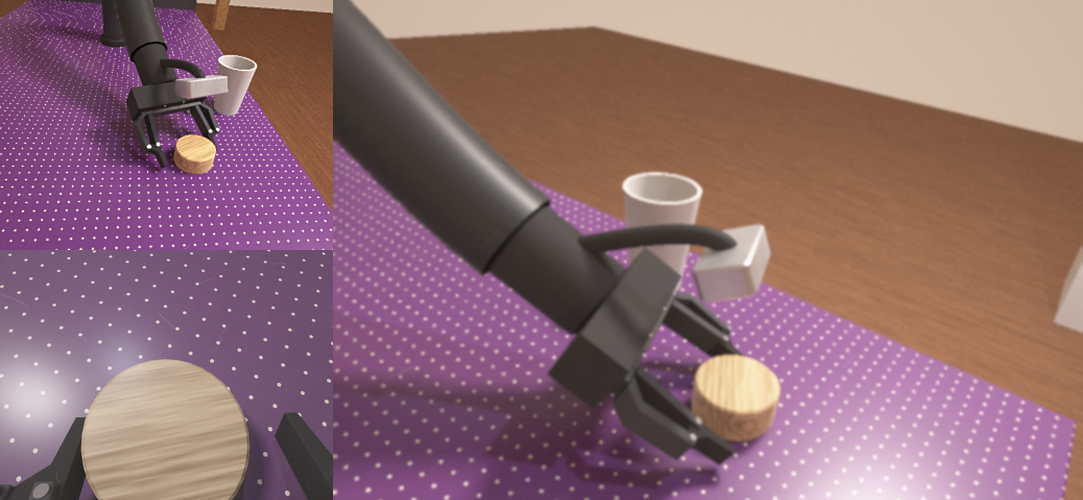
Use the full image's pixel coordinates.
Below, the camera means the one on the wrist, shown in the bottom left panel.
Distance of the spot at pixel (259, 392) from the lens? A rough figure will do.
Around 12 centimeters.

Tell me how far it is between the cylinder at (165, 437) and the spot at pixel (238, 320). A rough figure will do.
Roughly 9 centimeters in a straight line.

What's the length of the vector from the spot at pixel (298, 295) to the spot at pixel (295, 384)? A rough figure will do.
About 7 centimeters.

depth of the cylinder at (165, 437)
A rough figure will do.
Around 8 centimeters.

